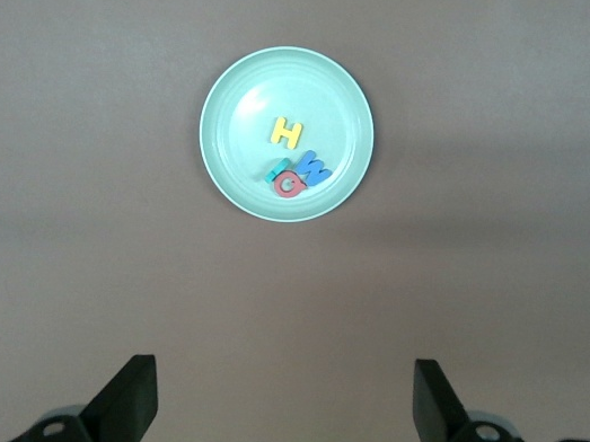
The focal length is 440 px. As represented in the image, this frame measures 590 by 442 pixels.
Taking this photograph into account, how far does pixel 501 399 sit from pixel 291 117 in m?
0.502

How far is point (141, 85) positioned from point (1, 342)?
39.1 centimetres

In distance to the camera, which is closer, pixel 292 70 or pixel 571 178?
pixel 292 70

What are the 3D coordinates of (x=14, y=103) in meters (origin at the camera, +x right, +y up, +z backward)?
(-0.325, 0.137, -0.515)

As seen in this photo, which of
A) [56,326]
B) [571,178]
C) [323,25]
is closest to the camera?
[323,25]

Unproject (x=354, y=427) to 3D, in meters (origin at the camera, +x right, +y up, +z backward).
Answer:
(0.087, -0.301, -0.634)

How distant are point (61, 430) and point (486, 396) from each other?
0.645 m

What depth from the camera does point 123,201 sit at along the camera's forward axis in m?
0.546

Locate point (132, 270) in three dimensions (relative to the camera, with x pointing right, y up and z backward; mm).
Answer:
(-208, -63, -569)

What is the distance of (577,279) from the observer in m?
0.577

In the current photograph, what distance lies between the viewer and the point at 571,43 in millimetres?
499

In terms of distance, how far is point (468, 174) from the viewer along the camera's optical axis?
21.23 inches

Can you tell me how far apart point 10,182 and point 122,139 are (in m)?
0.148

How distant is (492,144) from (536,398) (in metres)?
0.384

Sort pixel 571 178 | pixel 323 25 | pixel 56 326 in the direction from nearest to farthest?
1. pixel 323 25
2. pixel 571 178
3. pixel 56 326

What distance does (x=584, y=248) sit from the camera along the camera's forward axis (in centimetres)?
56.6

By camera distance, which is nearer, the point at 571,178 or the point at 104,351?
the point at 571,178

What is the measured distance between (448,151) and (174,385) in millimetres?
481

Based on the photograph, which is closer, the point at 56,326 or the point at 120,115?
the point at 120,115

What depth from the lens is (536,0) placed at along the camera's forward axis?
48.8 centimetres

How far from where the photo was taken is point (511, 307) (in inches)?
23.12

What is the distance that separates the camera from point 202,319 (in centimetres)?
58.8

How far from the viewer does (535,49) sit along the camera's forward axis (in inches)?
19.72
